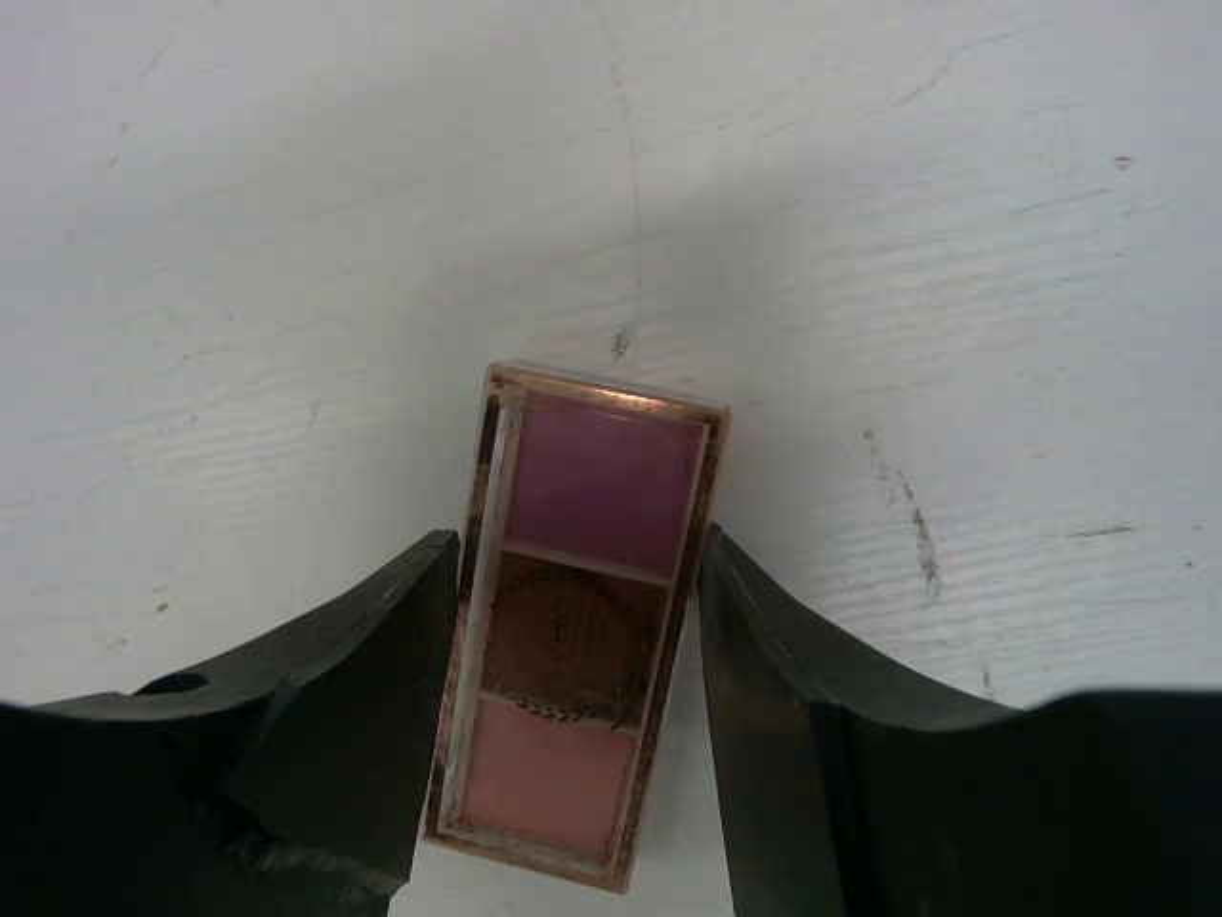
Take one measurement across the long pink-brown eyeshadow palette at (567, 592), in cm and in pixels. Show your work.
Actual size ~ 10.1 cm
Edge pixels: (512, 863), (611, 382)
Size in the image = sqrt((611 - 512)**2 + (863 - 382)**2) = 491 px
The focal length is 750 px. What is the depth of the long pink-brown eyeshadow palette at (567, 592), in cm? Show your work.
Depth = focal length * actual size / size in the image = 750 * 10.1 / 491 = 15.4 cm
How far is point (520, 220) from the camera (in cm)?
14.1
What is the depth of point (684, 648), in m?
0.152
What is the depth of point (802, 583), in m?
0.145
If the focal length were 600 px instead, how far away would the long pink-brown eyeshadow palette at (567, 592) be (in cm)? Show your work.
Depth = focal length * actual size / size in the image = 600 * 10.1 / 491 = 12.3 cm
